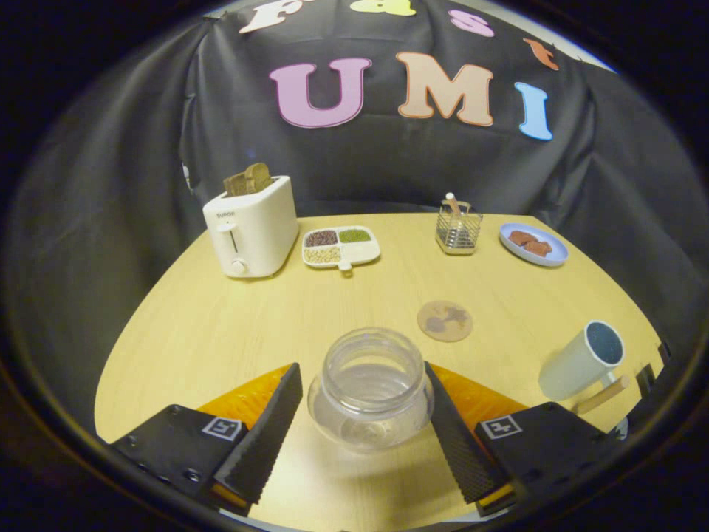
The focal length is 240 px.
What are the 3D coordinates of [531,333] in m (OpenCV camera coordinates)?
(0.264, 0.115, 0.280)

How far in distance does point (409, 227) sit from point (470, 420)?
548mm

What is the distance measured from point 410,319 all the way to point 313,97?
692mm

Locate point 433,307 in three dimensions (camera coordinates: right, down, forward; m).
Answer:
(0.117, 0.071, 0.341)

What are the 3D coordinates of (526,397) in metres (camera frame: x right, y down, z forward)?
(0.201, 0.178, 0.189)

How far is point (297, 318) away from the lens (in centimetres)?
33.6

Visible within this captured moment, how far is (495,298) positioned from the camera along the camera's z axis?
1.179 feet

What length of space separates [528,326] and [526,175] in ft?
2.38

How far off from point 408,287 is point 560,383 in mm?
289

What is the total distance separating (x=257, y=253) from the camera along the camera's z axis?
376mm

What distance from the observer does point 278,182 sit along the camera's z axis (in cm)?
40.4

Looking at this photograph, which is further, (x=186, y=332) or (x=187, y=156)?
(x=187, y=156)

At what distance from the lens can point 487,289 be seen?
0.38m

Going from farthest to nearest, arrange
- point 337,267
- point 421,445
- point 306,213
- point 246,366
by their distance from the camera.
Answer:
point 306,213, point 337,267, point 246,366, point 421,445

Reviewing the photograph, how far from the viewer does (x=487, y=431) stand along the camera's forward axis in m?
0.06

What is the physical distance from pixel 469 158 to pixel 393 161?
10.05 inches

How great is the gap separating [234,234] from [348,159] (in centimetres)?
45.5

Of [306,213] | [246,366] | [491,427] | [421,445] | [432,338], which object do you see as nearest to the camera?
[491,427]

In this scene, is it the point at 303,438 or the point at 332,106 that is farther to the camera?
the point at 332,106

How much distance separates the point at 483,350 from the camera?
0.27m

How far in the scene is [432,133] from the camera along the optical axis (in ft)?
1.97

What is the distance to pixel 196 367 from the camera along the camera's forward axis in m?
0.25
